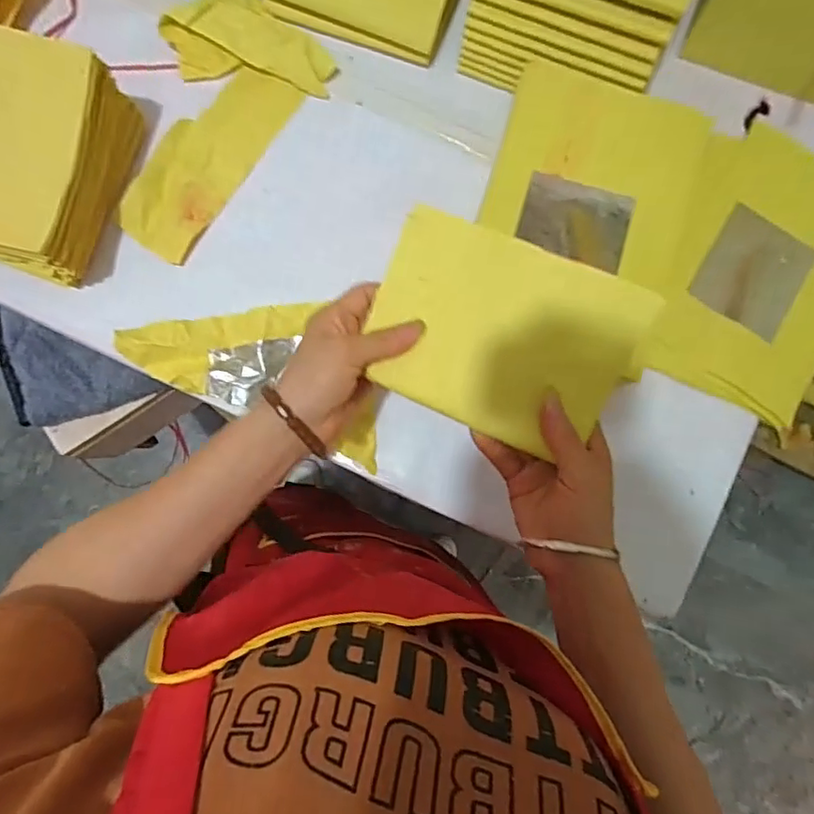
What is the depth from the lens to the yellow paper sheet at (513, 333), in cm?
36.3
